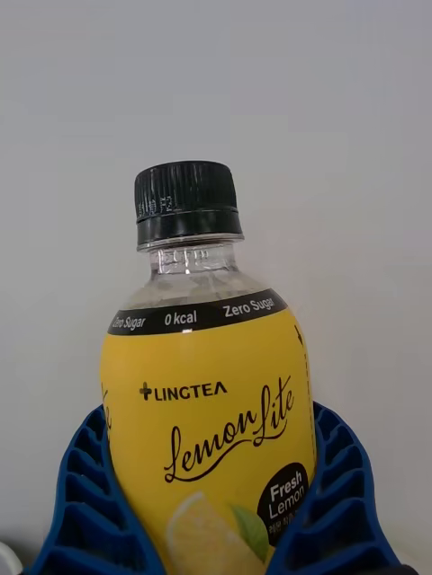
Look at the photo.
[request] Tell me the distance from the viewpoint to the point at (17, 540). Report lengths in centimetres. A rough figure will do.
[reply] 22 cm
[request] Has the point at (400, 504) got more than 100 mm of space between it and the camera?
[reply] yes
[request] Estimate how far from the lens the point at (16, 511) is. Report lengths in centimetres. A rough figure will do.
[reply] 21 cm
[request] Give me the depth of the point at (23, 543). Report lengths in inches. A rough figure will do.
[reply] 9 in
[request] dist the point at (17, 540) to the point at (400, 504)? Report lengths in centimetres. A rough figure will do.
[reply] 23 cm
